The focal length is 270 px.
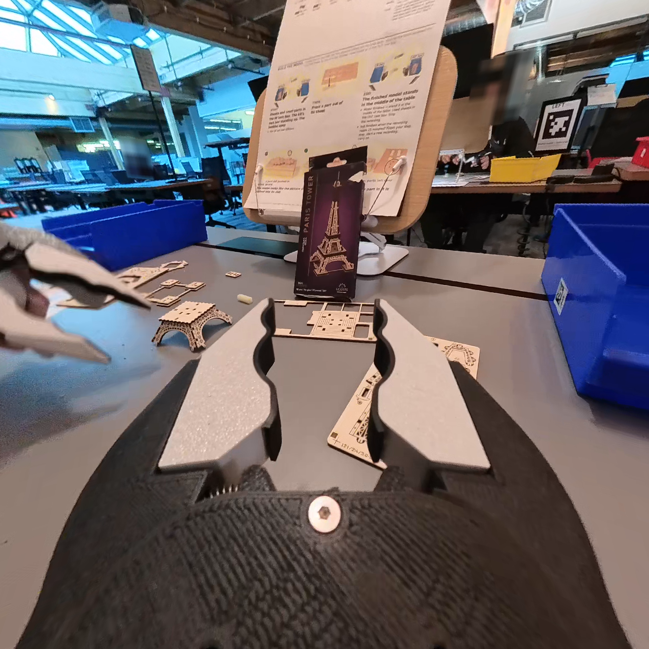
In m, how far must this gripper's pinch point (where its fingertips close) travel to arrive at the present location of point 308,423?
0.113

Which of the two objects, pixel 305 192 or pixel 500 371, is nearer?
pixel 500 371

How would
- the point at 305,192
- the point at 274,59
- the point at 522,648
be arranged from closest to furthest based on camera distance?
the point at 522,648 < the point at 305,192 < the point at 274,59

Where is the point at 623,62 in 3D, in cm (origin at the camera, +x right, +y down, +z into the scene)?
(482.6, -423.7, 439.6)

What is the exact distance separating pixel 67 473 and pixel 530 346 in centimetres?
40.9

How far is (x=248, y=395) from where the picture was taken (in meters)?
0.078

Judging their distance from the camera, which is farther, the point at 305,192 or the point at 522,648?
the point at 305,192

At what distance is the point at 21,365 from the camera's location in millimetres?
310

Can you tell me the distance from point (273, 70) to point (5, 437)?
61.0 centimetres

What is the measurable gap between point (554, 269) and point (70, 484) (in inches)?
20.45

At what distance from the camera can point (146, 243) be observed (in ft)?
2.058

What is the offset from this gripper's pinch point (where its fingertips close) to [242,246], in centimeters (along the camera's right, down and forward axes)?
(-20.8, -18.3, 53.7)

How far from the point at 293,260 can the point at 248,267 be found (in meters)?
0.093

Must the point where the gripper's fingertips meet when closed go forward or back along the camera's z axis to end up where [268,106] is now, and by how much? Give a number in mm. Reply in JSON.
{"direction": "forward", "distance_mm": 323}

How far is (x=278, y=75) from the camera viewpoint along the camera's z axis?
18.25 inches

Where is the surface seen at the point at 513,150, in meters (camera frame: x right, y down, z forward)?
(1.265, -1.161, 1.821)

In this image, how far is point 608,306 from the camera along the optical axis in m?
0.179

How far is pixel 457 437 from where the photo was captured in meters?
0.067

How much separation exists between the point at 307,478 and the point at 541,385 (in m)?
0.209

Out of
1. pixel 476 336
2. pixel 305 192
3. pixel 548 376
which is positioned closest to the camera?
pixel 548 376

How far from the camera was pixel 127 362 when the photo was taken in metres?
0.303

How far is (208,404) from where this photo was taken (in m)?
0.075

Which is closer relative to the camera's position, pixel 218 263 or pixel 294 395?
pixel 294 395

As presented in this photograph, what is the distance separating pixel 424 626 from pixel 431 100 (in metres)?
0.469

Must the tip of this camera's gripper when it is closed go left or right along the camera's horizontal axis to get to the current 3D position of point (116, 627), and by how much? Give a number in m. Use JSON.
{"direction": "left", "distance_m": 0.029}

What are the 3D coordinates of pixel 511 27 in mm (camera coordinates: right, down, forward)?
(3196, -5070, 4643)

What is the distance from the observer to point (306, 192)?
0.399 meters
